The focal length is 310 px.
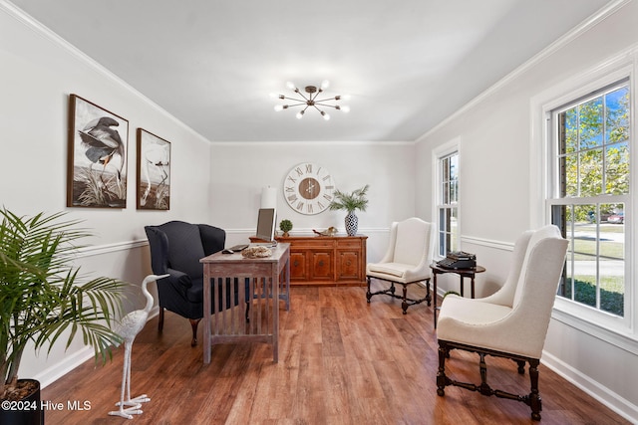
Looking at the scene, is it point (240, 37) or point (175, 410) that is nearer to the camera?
point (175, 410)

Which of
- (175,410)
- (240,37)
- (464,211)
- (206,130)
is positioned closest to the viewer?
(175,410)

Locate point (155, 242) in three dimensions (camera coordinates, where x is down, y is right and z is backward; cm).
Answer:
(26, -144, -272)

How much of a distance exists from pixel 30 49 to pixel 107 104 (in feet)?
2.29

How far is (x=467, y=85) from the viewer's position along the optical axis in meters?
2.98

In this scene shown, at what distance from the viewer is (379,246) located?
5.30m

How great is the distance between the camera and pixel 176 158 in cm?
402

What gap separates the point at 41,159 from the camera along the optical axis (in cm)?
205

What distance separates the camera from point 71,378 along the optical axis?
6.99 ft

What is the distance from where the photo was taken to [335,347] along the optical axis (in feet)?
8.47

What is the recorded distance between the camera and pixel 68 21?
1981 millimetres

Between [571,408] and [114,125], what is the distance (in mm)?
3887

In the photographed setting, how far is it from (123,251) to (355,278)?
3043mm

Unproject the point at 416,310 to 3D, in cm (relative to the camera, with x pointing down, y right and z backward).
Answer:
(113, 112, -357)

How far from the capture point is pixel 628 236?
5.83ft

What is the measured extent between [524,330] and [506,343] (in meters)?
0.12

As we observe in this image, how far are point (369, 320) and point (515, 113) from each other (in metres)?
2.37

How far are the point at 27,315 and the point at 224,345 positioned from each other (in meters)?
1.56

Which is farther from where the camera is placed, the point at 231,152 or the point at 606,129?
the point at 231,152

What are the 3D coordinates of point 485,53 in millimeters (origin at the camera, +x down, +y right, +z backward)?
(-1220, 1277, -2365)

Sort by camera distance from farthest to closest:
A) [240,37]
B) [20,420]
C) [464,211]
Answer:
[464,211] → [240,37] → [20,420]

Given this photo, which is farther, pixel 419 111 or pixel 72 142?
pixel 419 111

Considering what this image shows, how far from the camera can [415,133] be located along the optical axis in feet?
15.8
